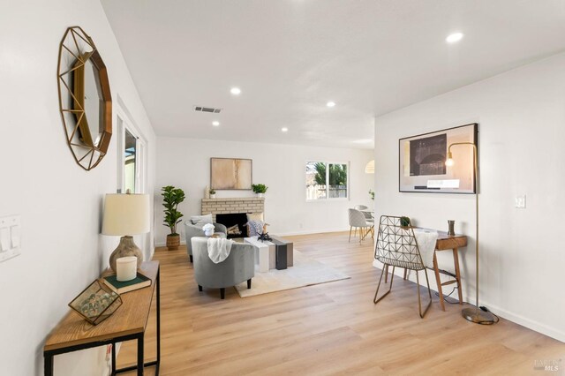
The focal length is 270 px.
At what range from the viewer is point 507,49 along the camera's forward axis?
2.38 metres

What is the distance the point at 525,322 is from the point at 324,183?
5781mm

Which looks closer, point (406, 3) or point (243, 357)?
point (406, 3)

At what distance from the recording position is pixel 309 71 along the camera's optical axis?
2.81m

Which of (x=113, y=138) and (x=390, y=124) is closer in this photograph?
(x=113, y=138)

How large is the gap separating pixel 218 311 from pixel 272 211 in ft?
14.6

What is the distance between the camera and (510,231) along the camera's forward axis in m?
2.82

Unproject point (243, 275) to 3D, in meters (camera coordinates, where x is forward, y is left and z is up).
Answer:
(3.45, 0.50, -1.11)

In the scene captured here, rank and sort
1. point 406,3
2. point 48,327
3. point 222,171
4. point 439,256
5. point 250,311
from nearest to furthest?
point 48,327
point 406,3
point 250,311
point 439,256
point 222,171

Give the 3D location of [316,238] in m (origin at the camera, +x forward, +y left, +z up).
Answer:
(7.03, -0.88, -1.31)

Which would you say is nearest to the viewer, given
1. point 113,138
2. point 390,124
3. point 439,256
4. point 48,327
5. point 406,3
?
point 48,327

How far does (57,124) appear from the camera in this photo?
1.14m

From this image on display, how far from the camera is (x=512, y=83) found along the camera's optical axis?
2799 millimetres

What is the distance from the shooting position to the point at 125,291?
1.45 meters

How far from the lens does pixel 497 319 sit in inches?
111

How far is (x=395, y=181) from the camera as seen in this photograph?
425 cm

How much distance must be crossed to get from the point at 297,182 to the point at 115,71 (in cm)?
588

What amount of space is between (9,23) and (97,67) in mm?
845

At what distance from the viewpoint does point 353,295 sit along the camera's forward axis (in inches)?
135

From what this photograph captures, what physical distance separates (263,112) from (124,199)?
3.06m

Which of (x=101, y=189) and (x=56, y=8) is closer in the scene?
(x=56, y=8)

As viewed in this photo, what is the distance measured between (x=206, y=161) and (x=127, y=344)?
4754 mm

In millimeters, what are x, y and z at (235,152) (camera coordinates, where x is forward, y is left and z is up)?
(6957, 1205, 912)
